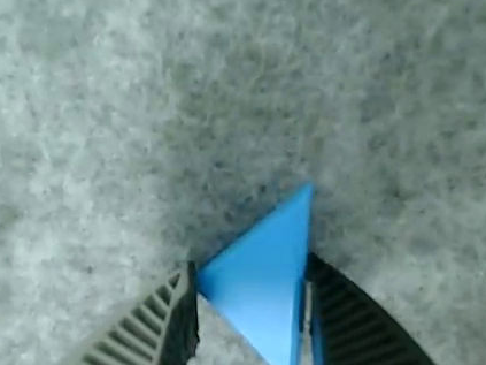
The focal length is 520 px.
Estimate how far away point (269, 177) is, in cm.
10.8
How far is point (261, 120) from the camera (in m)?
0.103
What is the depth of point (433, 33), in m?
0.097
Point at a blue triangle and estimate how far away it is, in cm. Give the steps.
Location: (253, 282)
Edges: (199, 276), (303, 284)
Span in pixels = sqrt((303 - 199)^2 + (284 - 276)^2) = 104 px
Actual span: about 2.3 cm
Distance = focal length * actual span / span in pixels = 520 * 2.3 / 104 = 11.5 cm
